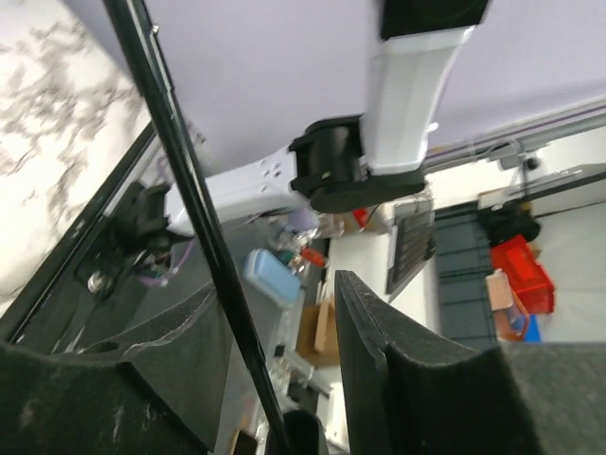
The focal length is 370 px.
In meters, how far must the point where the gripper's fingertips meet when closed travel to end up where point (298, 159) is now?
0.286

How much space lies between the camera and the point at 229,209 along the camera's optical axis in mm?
465

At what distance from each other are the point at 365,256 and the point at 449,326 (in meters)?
0.942

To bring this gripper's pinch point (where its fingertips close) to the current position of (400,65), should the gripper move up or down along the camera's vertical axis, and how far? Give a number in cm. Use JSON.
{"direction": "up", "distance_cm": 13.5}

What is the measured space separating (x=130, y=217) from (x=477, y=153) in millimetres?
611

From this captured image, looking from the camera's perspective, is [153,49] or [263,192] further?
[263,192]

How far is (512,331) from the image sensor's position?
7.223 feet

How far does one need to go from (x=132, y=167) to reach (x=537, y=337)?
243.5 cm

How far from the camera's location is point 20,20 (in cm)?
51.6

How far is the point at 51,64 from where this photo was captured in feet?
1.782

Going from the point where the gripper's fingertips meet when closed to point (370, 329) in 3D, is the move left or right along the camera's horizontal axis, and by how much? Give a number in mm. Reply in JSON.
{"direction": "right", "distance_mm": 21}

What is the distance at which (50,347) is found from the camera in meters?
0.467

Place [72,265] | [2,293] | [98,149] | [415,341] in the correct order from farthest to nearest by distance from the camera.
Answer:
[98,149] → [72,265] → [2,293] → [415,341]

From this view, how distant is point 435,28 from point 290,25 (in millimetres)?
435

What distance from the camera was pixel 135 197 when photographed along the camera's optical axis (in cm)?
62.6

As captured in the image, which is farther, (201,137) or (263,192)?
(201,137)

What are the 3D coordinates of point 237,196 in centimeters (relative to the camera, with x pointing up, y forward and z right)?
(4.3, 45.0, -8.3)

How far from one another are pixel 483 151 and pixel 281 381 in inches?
26.00

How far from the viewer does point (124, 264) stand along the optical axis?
1.883 ft

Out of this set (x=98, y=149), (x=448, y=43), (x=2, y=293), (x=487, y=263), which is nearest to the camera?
(x=448, y=43)

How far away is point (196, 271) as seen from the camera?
2.354 feet

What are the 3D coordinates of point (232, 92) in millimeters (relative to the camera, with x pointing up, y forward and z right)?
(266, 706, -140)

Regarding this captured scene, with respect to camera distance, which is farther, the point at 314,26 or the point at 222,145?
the point at 222,145

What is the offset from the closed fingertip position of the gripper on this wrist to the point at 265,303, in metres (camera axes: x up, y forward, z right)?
(-0.152, 0.738, -0.089)

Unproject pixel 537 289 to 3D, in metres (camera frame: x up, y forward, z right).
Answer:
(-0.347, 2.224, 1.403)

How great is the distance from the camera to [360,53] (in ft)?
2.012

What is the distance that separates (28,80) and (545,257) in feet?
9.724
